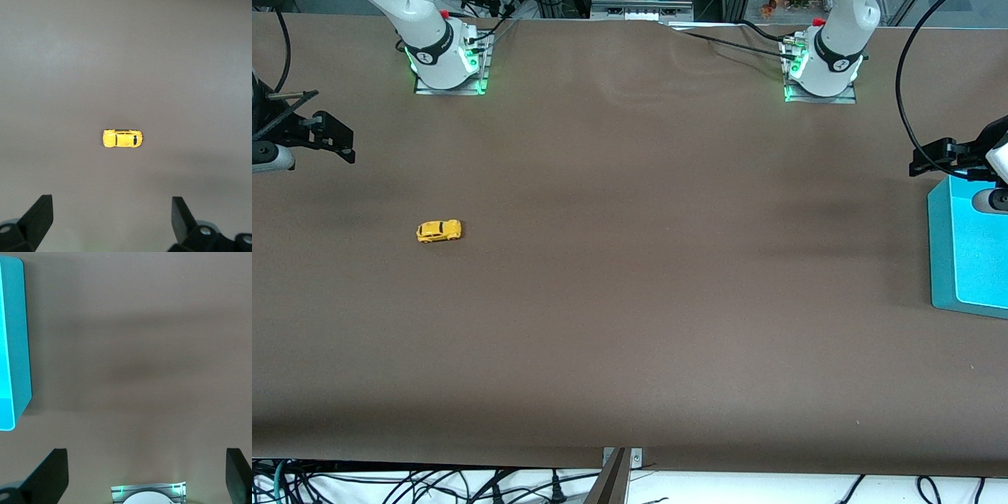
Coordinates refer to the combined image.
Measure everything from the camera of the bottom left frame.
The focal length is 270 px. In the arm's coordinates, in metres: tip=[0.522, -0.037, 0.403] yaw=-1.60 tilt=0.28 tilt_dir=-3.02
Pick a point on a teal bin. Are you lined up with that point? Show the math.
Teal bin: at (19, 333)
Going straight down, the gripper lands at: (150, 310)
Offset right in the picture ≈ -0.247 m
Offset up in the picture ≈ -0.025 m
Picture right, in the arm's axes = (cos(yaw), sin(yaw)) = (cos(-1.60), sin(-1.60)) = (-0.029, -1.000)
Picture up, in the arm's axes = (-sin(yaw), cos(yaw)) = (1.000, -0.029)
Move = offset right · picture right + offset up · picture up = -0.247 · (-0.029, -1.000) + (-0.025) · (1.000, -0.029) = (-0.018, 0.248) m
Goal = tip + move = (0.522, -0.037) + (-0.018, 0.248) = (0.504, 0.211) m
Length of the move = √((-0.018)² + 0.248²) = 0.249 m
Lined up (within 0.02 m)? 0.249 ≥ 0.02, so no
